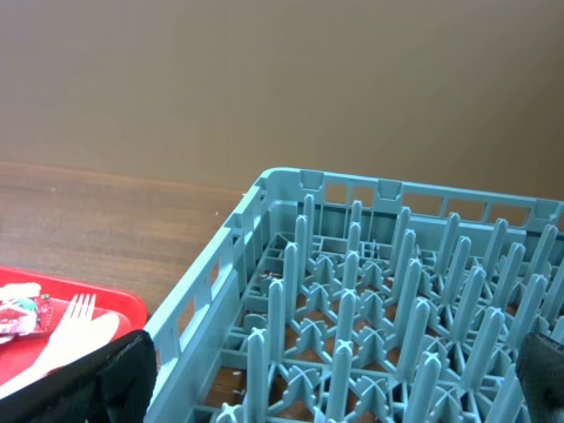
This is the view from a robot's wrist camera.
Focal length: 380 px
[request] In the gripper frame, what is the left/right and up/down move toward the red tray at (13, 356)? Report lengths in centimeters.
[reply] left by 25.7 / down by 15.8
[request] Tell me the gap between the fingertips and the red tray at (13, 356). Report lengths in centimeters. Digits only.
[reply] 33.7
